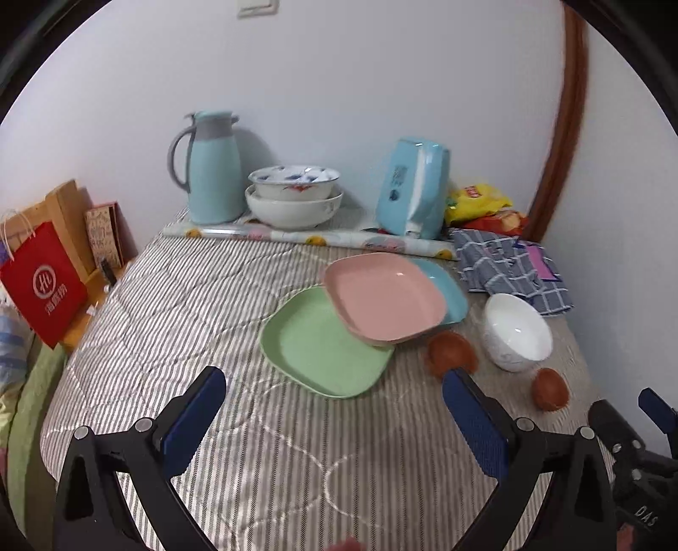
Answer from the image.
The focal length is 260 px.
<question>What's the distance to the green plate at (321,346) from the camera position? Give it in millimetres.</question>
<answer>310 mm</answer>
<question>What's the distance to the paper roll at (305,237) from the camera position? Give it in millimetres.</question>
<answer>458 mm</answer>
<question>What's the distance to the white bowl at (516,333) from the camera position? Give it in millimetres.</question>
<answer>328 mm</answer>
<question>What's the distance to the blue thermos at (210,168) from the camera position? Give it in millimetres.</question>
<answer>421 mm</answer>
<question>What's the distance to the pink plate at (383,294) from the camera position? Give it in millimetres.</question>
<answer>341 mm</answer>
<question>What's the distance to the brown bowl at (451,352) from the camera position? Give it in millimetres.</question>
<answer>308 mm</answer>
